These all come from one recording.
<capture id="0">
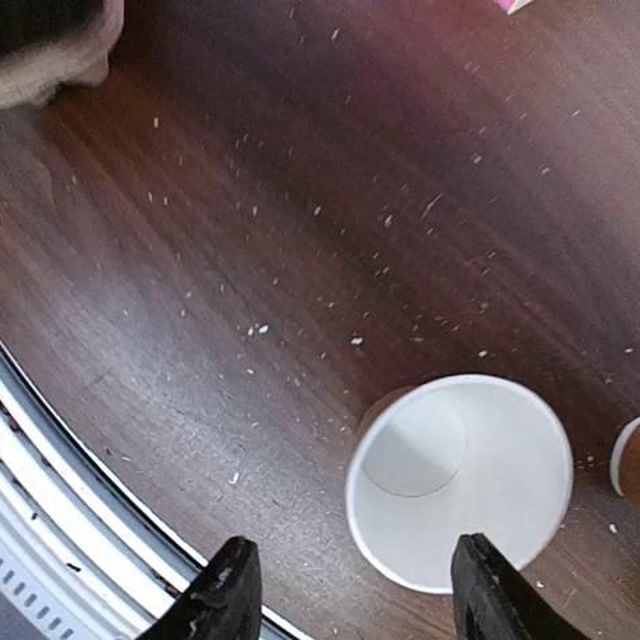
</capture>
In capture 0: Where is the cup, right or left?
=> right
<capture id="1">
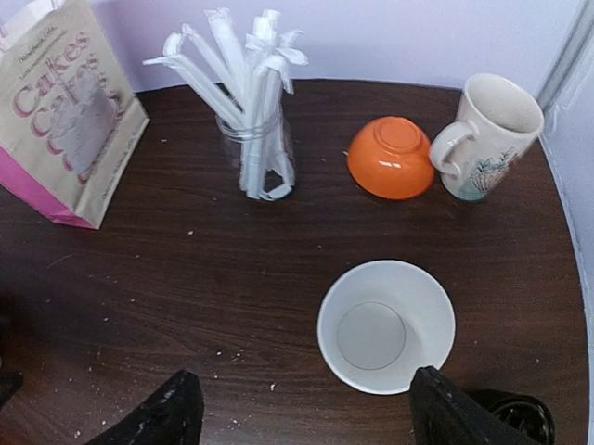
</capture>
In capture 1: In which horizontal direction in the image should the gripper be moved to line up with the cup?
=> right
